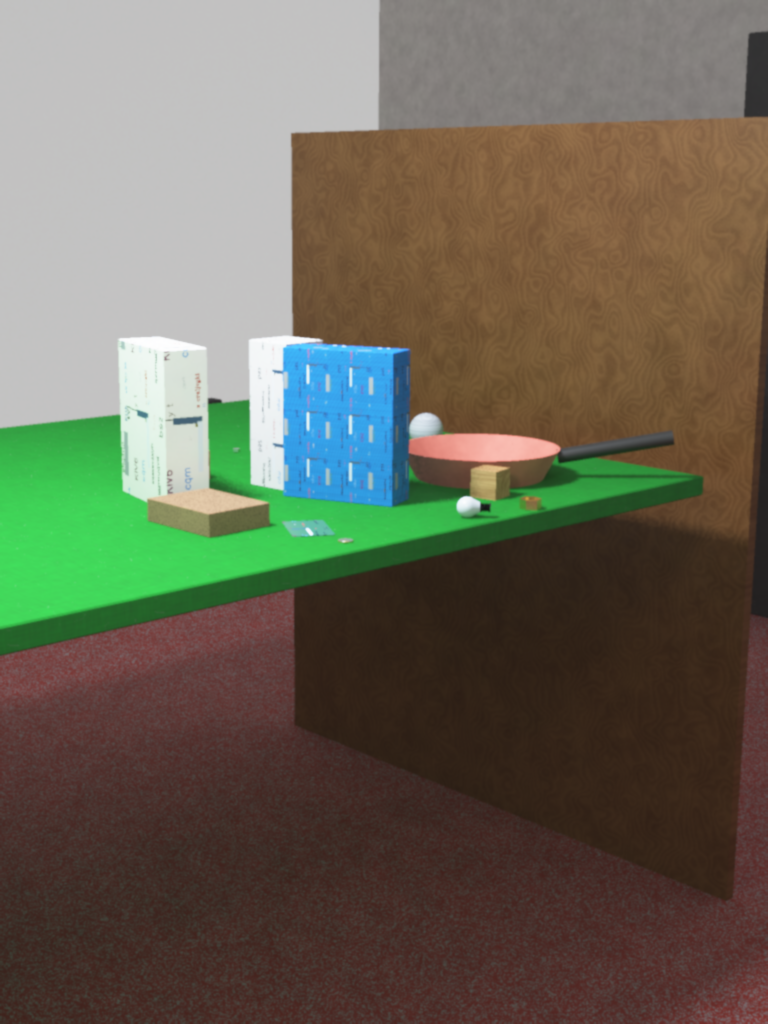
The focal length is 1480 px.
Operator: Is the ball at pixel (425,426) less than 5 m from the camera?
[A] No [B] Yes
Robot: B
Operator: Check if the nut at pixel (530,503) is closer to camera than the pan at pixel (506,451).
[A] Yes [B] No
Robot: A
Operator: Can you tell how far the box at pixel (208,512) is from the camera?
[A] 1.8 m [B] 0.5 m [C] 0.9 m
Robot: A
Operator: Hey, which is nearer the camera, the spot at (175,424) or the spot at (451,449)?
[A] the spot at (451,449) [B] the spot at (175,424)
Robot: B
